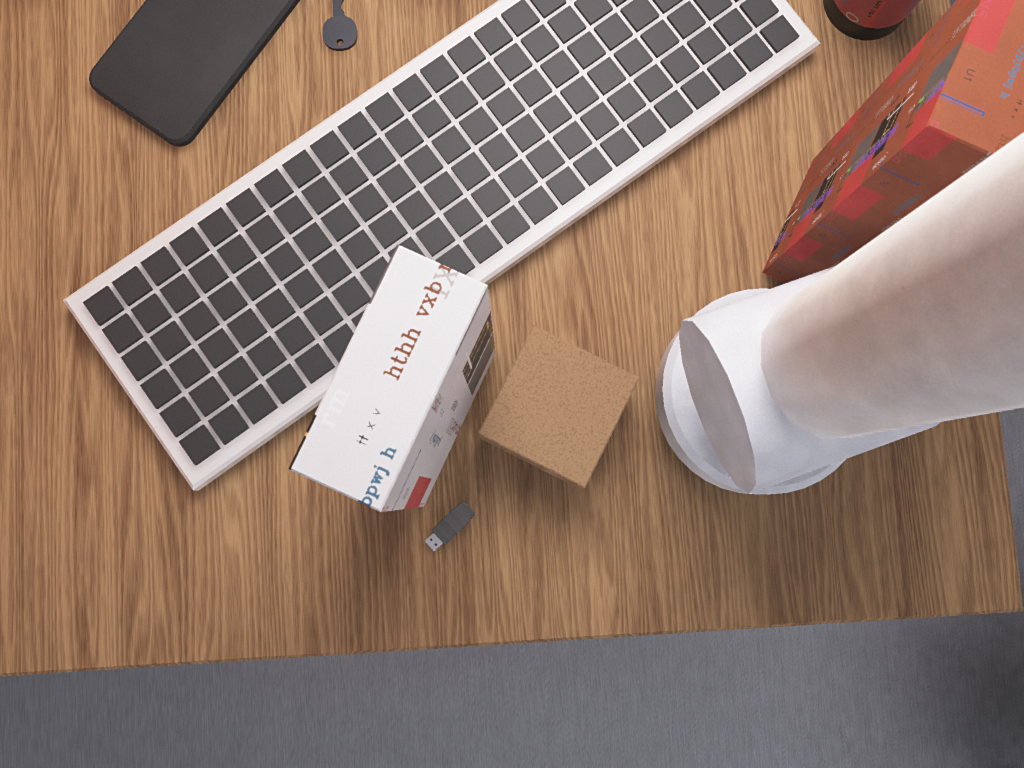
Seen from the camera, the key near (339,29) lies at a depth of 56.2 centimetres.
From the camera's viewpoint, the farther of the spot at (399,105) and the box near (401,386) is the spot at (399,105).
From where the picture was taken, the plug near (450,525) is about 52.7 centimetres away.
